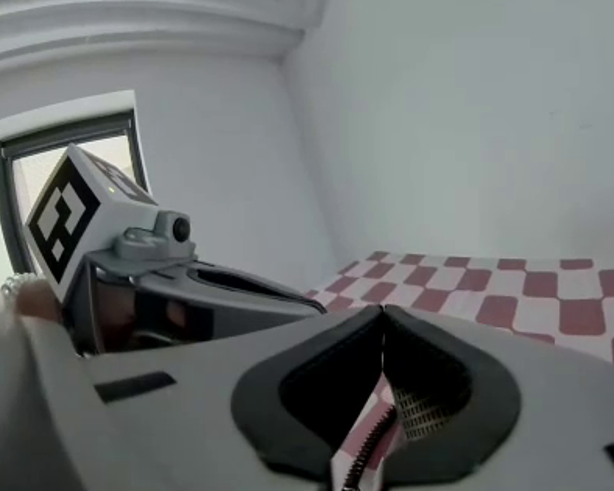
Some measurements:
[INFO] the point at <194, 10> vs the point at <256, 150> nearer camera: point at <194, 10>
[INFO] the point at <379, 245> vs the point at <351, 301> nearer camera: point at <351, 301>
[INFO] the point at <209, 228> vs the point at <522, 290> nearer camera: point at <522, 290>
